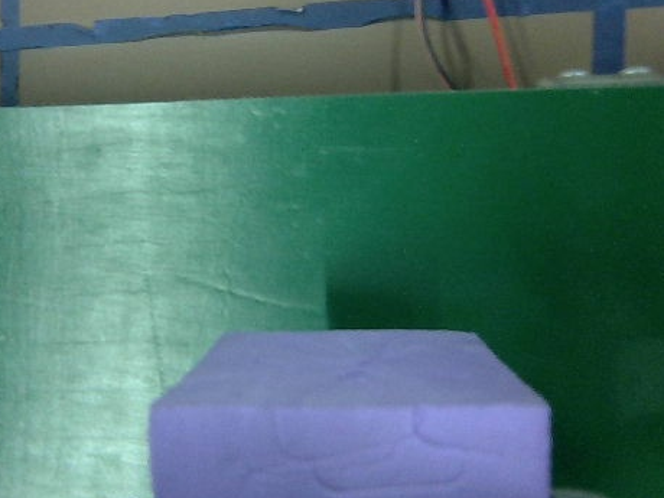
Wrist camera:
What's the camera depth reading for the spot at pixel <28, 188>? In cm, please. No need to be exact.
20 cm

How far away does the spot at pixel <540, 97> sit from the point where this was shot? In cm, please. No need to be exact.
17 cm

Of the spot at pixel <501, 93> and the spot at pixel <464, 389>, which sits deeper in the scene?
the spot at pixel <501, 93>

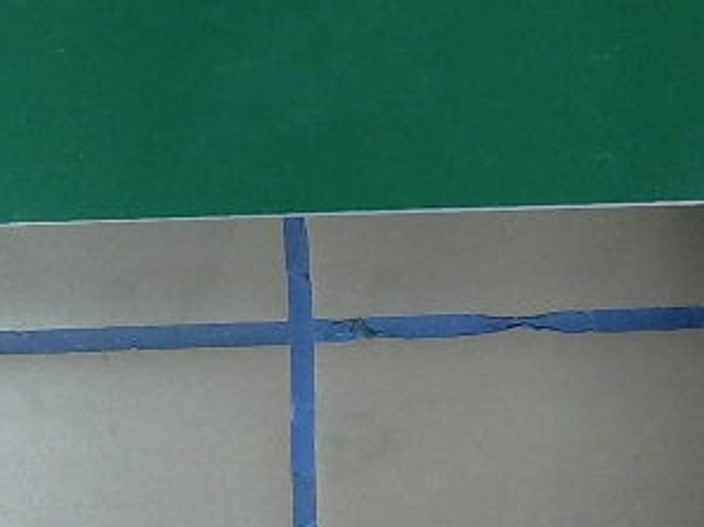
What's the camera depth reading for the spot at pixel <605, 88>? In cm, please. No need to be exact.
40 cm

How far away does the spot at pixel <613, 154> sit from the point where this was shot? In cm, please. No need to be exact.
40 cm

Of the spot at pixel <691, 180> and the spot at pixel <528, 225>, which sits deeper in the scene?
the spot at pixel <528, 225>

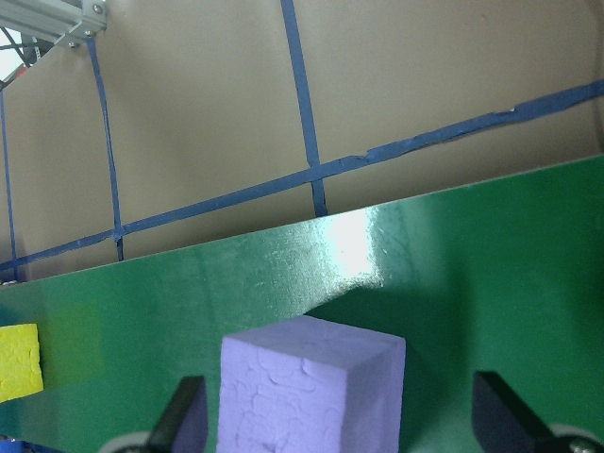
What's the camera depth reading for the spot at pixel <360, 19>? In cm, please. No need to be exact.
29 cm

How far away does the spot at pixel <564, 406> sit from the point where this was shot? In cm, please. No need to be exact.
17 cm

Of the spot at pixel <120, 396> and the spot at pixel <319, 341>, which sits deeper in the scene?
the spot at pixel <120, 396>

